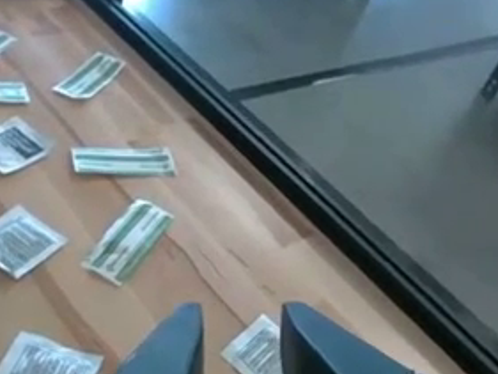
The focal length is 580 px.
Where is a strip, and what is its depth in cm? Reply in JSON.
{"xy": [128, 240], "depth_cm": 44.2}
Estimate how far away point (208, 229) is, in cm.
47.2
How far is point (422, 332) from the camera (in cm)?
45.3
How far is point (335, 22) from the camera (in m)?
3.04
